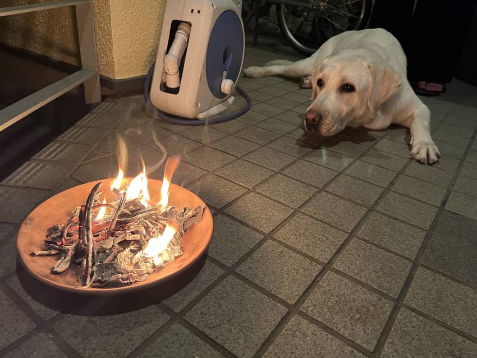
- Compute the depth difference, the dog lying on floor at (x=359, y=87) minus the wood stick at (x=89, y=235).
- 51.1 cm.
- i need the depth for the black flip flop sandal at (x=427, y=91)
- 189.7 cm.
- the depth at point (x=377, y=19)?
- 201.5 cm.
